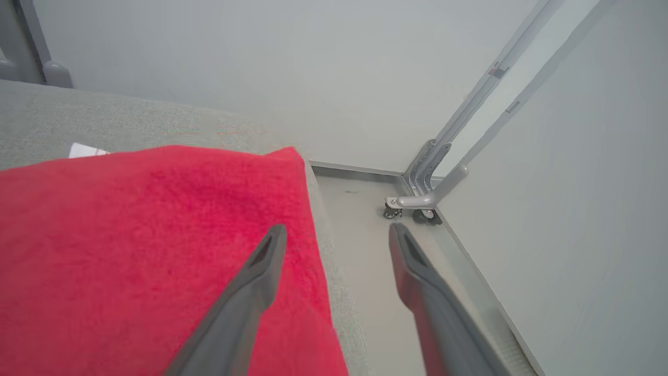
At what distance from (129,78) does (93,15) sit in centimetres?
11.0

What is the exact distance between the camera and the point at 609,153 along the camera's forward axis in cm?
43.0

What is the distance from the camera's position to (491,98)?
71.7 centimetres

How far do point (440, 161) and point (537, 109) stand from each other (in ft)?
1.092

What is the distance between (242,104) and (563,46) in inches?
27.15

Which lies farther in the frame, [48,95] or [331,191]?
[331,191]

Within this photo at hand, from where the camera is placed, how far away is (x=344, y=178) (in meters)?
0.872

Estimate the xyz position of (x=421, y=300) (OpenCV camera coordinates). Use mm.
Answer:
(25, 27, 74)

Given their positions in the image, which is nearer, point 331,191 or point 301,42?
point 301,42

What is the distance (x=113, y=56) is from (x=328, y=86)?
16.71 inches

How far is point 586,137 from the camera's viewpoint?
18.22 inches

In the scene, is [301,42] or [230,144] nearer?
[230,144]

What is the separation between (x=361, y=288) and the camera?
24.62 inches

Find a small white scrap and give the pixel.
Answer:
(86,150)

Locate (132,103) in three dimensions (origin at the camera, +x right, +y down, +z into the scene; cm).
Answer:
(-22.6, -11.5, 28.4)

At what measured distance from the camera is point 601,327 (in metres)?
0.431

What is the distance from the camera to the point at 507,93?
70.1 centimetres

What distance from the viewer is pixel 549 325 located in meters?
0.509
